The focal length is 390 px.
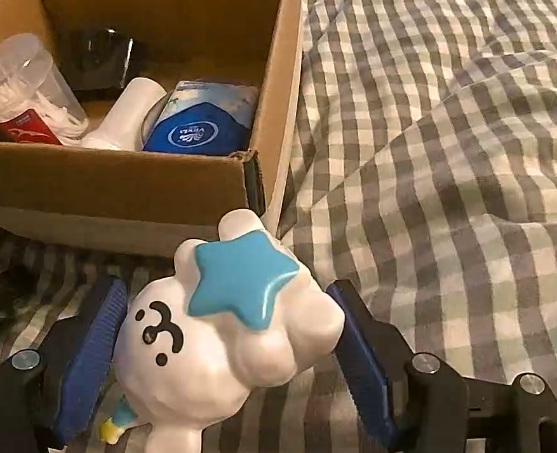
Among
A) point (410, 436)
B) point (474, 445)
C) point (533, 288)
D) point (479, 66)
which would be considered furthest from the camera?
point (479, 66)

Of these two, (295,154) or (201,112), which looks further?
(295,154)

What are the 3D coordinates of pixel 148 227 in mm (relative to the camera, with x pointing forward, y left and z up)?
(161, 55, -1)

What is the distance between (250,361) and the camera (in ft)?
0.297

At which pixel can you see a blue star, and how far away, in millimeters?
[242, 276], 98 millimeters

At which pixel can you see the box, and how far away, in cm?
(126, 194), 13.9 cm

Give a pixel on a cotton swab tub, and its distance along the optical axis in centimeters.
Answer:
(24, 93), 19.5 centimeters

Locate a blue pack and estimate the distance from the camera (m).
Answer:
[202,131], 0.196 m

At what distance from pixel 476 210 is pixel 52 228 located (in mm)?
202

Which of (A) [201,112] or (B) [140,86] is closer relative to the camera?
(A) [201,112]

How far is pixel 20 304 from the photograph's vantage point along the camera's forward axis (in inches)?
7.60

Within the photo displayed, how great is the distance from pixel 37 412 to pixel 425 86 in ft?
0.880

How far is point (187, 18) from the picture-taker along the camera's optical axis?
26.1 cm

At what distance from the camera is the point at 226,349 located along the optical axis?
3.66 inches

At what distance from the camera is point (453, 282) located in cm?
13.2

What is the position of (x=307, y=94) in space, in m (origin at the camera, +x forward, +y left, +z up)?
(0.268, -0.022, 0.093)

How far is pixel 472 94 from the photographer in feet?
0.646

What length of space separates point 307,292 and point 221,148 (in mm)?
114

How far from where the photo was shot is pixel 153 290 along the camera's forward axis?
10.5 centimetres

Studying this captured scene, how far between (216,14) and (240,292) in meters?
0.238

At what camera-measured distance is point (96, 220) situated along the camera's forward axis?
161mm
